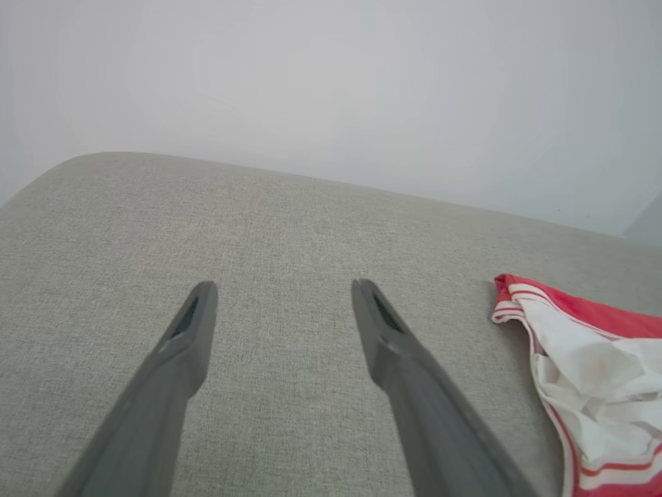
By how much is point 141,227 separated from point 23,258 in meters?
0.09

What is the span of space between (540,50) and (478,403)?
545 millimetres

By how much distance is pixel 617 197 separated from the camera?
2.333 ft

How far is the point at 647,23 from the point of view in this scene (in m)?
0.52

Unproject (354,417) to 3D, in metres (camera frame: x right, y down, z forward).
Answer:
(0.013, 0.100, 0.205)

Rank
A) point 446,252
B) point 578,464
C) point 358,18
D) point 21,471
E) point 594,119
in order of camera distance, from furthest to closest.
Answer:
point 594,119 → point 358,18 → point 446,252 → point 578,464 → point 21,471

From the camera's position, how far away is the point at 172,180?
0.37 metres

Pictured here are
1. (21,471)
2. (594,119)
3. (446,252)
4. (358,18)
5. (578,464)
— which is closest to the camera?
(21,471)

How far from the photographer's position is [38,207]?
29.3 cm

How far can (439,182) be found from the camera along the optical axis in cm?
65.4

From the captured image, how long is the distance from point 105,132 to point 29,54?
0.480 ft

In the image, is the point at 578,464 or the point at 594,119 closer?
the point at 578,464

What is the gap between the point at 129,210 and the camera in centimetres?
31.1

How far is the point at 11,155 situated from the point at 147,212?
1.356 ft

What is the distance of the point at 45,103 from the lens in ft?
1.52

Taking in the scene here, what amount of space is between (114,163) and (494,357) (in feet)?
1.46

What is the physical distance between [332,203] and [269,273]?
142 mm

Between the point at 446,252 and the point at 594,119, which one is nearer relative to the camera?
the point at 446,252

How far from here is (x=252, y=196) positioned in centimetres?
37.3

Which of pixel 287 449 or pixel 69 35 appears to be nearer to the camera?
pixel 287 449

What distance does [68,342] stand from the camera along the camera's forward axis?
19.5 centimetres

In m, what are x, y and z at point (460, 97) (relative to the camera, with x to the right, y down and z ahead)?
(0.207, -0.242, 0.563)

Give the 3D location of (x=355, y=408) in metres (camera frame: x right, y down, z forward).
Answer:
(0.014, 0.097, 0.209)
